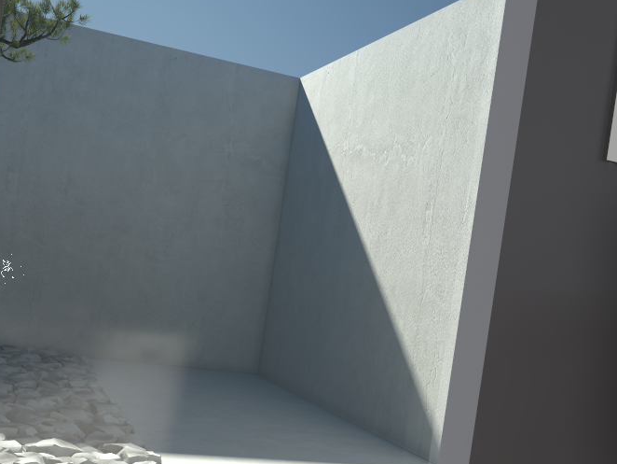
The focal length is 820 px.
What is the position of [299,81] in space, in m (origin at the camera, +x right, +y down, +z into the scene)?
(-0.02, -0.26, 1.44)

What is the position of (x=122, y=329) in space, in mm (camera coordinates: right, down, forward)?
(-302, 157, 1324)

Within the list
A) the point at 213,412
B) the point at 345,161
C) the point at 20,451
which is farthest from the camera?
the point at 345,161

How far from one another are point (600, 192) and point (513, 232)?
20 centimetres

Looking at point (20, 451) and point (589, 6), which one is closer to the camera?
point (20, 451)

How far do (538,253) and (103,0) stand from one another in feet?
2.79

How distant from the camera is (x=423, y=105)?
153cm

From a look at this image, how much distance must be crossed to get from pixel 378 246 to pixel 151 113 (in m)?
0.46

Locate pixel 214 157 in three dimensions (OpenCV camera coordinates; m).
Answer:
(-0.16, -0.12, 1.38)

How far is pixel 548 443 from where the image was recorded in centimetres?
149

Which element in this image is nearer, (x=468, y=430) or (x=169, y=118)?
(x=169, y=118)

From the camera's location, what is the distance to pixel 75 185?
130 centimetres

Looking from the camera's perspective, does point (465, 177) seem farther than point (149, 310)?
Yes

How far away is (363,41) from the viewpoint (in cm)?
148

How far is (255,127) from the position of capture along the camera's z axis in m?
1.41

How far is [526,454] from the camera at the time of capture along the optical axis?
1473 mm

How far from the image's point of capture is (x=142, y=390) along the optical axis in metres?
1.33

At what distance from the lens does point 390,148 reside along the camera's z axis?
4.93 ft

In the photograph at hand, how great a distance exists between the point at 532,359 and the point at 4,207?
0.93 m

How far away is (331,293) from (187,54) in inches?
18.6

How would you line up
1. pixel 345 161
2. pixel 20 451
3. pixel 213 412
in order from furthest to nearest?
pixel 345 161 → pixel 213 412 → pixel 20 451

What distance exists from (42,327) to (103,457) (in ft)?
0.77

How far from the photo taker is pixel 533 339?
1.48 m
